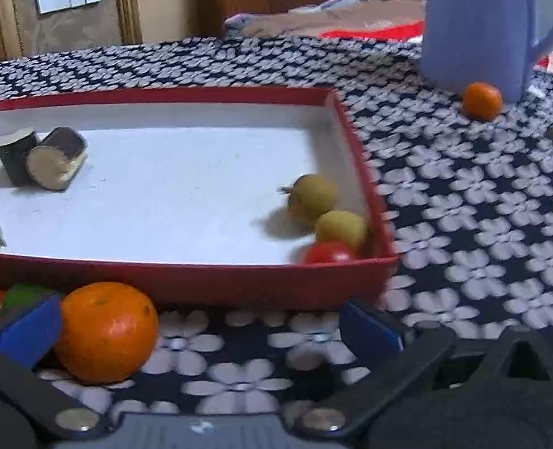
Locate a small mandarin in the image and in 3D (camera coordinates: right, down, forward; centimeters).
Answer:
[481, 99], at (21.3, -11.9, 37.8)

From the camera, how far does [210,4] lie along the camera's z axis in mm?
1149

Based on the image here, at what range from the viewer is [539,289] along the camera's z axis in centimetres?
20.1

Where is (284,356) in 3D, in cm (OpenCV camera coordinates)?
(0.5, 5.5, 17.1)

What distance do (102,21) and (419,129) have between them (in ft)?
3.21

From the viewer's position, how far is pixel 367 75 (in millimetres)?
489

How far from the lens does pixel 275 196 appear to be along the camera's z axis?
0.855ft

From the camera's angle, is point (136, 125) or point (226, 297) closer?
point (226, 297)

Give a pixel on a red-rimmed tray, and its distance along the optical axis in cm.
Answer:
(123, 276), 16.8 cm

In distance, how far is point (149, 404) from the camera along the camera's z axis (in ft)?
0.47

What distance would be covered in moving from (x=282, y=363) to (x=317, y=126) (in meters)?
0.21

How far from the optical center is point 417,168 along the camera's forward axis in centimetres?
29.4

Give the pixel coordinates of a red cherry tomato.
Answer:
(328, 252)

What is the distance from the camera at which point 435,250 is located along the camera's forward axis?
227 millimetres

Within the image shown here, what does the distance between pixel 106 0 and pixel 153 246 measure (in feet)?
3.38

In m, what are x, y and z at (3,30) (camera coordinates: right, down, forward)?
(-0.643, -0.471, 0.777)

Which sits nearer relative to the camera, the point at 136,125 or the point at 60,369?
the point at 60,369

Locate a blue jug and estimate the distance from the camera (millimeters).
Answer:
(489, 4), 391 millimeters

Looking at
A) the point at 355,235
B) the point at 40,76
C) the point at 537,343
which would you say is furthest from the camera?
the point at 40,76

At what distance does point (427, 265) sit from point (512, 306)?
2.13 inches

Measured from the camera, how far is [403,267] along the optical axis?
8.55 inches
